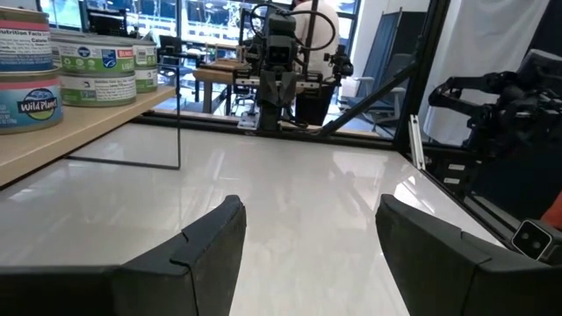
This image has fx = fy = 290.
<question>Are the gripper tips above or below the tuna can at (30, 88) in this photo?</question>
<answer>In the photo, the gripper tips are below the tuna can at (30, 88).</answer>
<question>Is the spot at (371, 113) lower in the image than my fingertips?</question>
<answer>No.</answer>
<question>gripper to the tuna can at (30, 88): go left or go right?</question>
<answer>From the hand's current position, the tuna can at (30, 88) is to the left.</answer>
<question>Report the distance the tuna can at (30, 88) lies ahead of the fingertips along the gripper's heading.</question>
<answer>The fingertips would draw even with the tuna can at (30, 88) after a forward move of 239 mm.</answer>
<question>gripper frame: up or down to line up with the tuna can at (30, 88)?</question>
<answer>In the gripper's own frame, the vertical direction toward the tuna can at (30, 88) is up.</answer>
